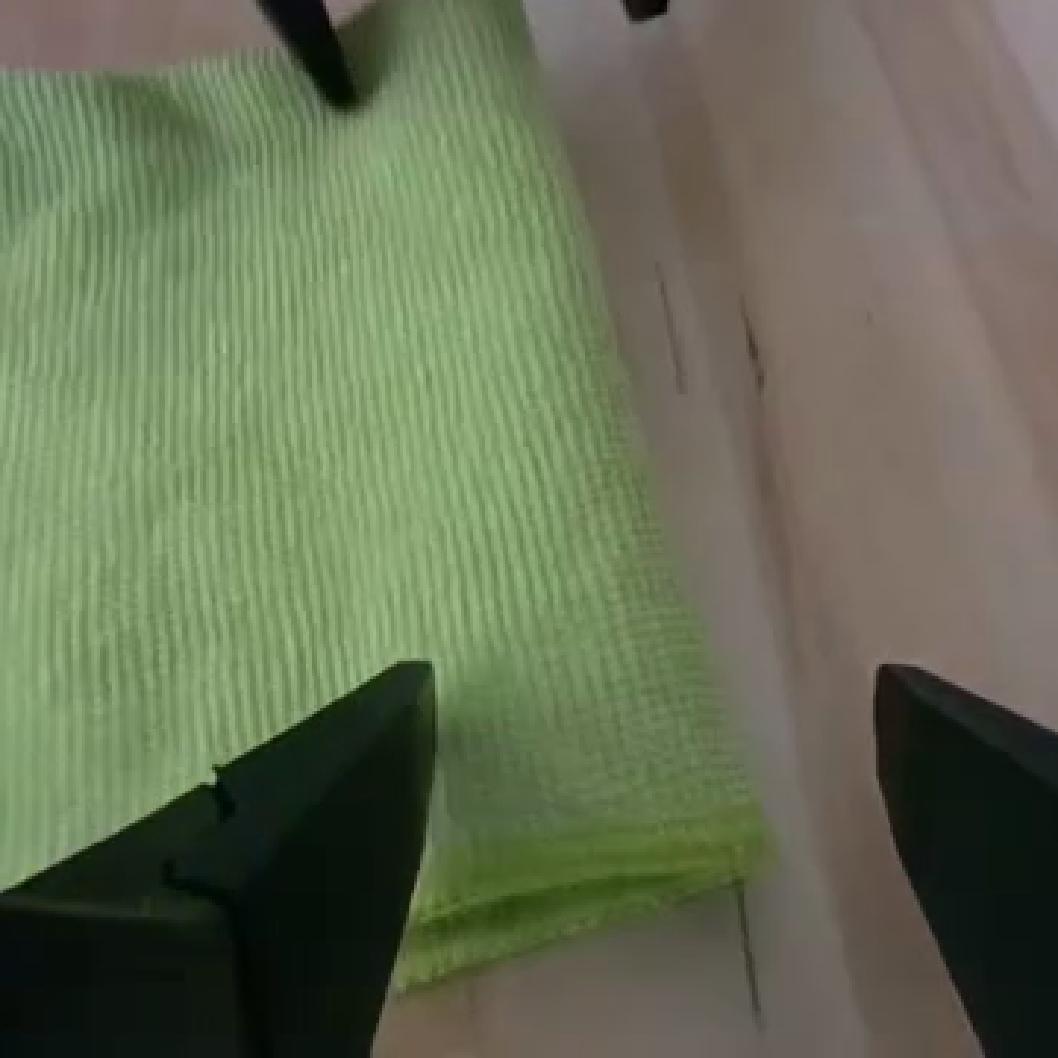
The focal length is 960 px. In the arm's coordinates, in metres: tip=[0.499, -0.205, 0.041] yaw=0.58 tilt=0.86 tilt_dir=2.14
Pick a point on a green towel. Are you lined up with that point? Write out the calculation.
Green towel: pixel (127, 430)
Spot straight below the gripper: (653, 717)
Error right in the image ~ -0.070 m
Error up in the image ~ 0.040 m
Image right, in the arm's axes = (cos(yaw), sin(yaw)) = (cos(0.58), sin(0.58)) = (0.836, 0.548)
Image up, in the arm's axes = (-sin(yaw), cos(yaw)) = (-0.548, 0.836)
Move = error right * image right + error up * image up = -0.070 * (0.836, 0.548) + 0.040 * (-0.548, 0.836) = (-0.080, -0.005) m
Target = tip + move = (0.499, -0.205) + (-0.080, -0.005) = (0.419, -0.210) m
Distance to move = sqrt((-0.080)**2 + (-0.005)**2) = 0.080 m
Lined up (within 0.02 m)? 0.080 >= 0.02, so no
